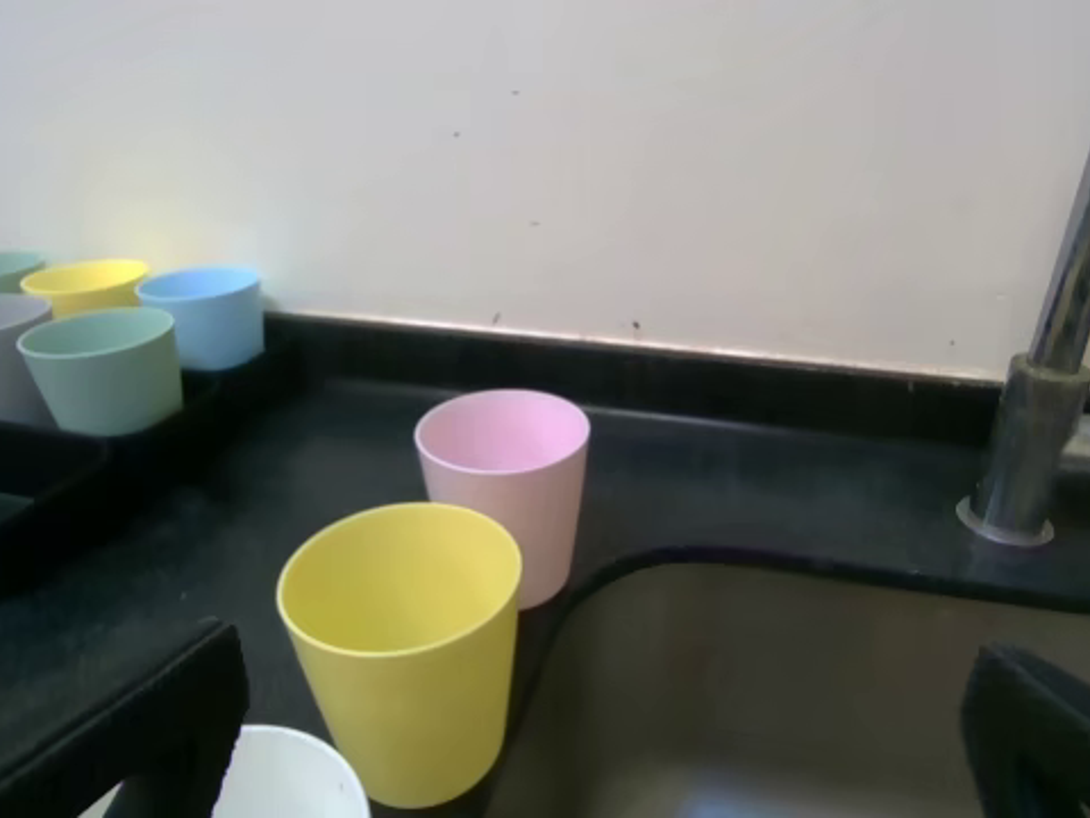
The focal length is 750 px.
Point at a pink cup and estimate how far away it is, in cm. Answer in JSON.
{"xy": [502, 439], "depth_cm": 35.1}
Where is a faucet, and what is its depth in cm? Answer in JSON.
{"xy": [1052, 441], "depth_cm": 35.6}
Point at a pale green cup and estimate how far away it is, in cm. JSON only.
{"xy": [103, 364], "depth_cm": 38.6}
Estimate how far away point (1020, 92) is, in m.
0.396
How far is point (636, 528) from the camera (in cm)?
39.3
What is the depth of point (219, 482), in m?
0.428
